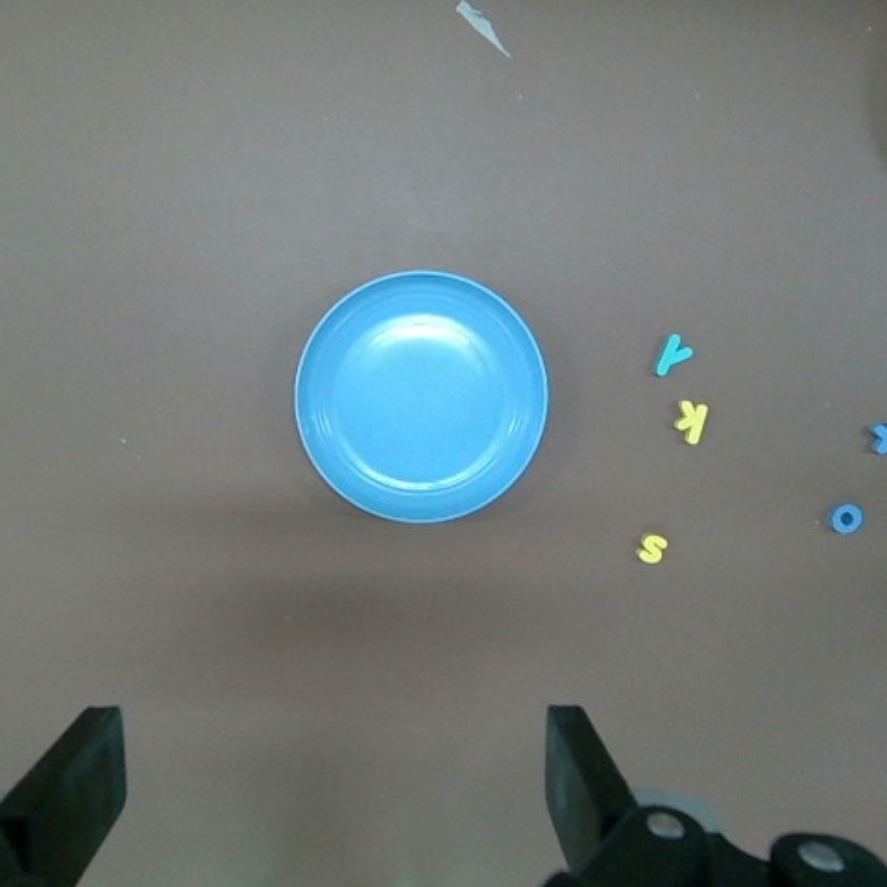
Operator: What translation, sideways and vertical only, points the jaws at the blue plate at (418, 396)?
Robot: 1.5 in right and 2.8 in up
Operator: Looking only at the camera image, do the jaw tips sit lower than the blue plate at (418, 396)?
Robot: yes
